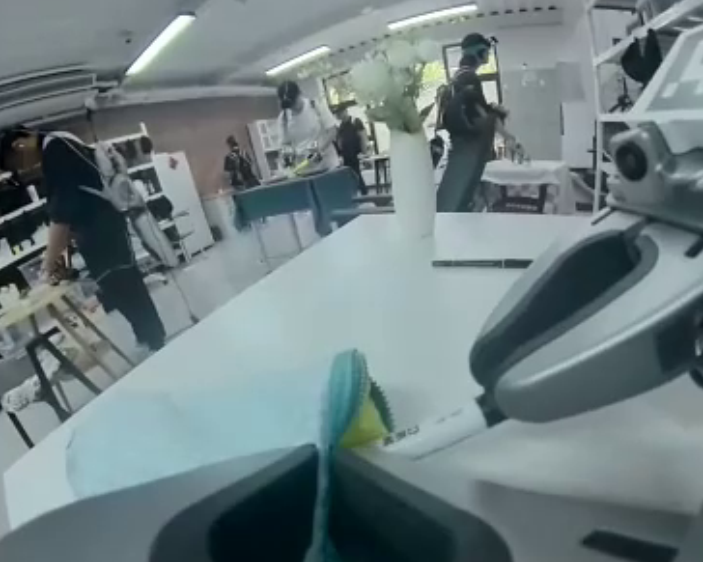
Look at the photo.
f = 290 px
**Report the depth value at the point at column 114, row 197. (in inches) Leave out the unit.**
47.3

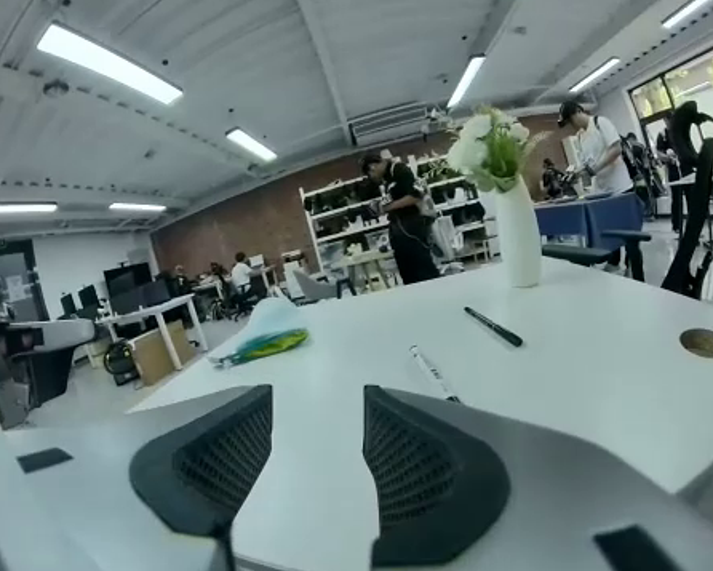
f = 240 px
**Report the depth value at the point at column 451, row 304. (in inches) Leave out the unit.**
17.6

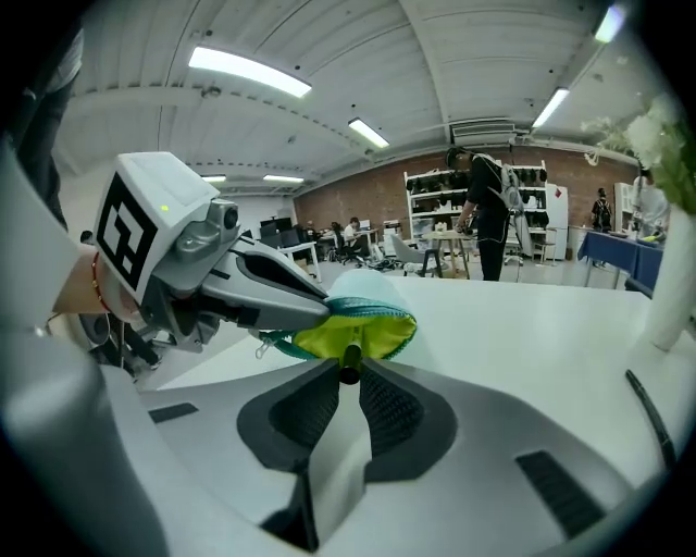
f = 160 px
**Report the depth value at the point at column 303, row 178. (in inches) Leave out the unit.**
172.9

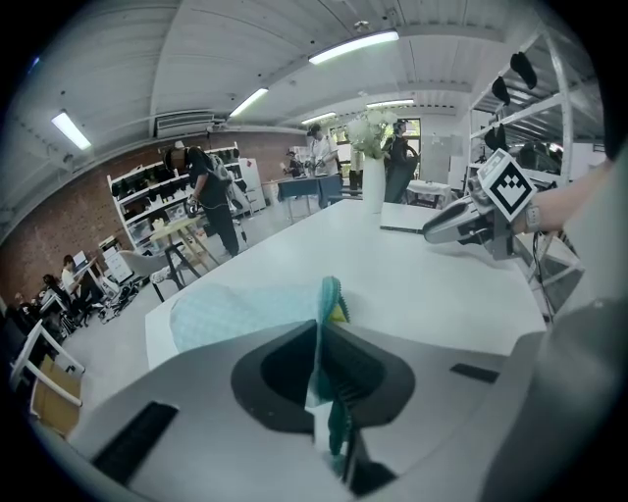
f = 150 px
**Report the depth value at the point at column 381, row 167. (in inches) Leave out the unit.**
15.9

